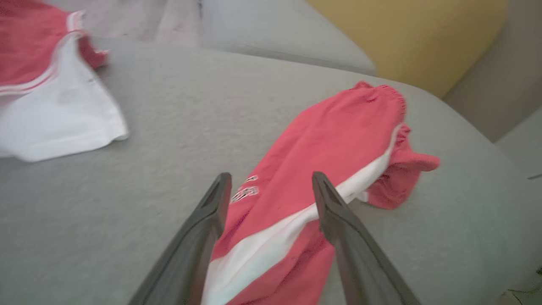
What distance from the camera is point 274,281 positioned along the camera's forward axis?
0.447 ft

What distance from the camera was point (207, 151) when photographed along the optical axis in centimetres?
21.1

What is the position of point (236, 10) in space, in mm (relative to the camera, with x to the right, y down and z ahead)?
(-117, -509, 679)

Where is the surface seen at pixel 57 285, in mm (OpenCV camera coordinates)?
(-135, 78, 121)

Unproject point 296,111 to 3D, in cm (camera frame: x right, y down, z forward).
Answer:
(3.6, -7.4, 30.1)

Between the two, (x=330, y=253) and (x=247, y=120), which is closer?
(x=330, y=253)

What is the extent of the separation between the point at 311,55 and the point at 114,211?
25.39 inches

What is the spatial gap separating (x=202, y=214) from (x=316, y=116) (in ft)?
0.645

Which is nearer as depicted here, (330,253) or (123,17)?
(330,253)

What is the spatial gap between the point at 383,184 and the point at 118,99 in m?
0.306

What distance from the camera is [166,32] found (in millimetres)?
1209

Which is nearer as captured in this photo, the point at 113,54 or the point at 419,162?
the point at 419,162

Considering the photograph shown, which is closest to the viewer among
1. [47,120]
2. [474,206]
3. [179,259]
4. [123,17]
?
[179,259]

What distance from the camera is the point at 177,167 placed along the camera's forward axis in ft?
0.626

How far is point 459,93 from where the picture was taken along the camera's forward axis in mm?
795

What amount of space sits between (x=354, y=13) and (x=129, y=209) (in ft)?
3.733

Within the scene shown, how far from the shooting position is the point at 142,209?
0.161m

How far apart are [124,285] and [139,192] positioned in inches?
2.68

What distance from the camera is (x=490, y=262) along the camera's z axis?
25.1cm

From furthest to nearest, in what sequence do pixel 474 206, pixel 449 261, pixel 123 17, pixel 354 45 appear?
pixel 123 17, pixel 354 45, pixel 474 206, pixel 449 261

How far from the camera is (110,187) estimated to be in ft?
0.537

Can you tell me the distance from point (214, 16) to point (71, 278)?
2.693 feet

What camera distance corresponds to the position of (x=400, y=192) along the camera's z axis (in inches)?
8.96
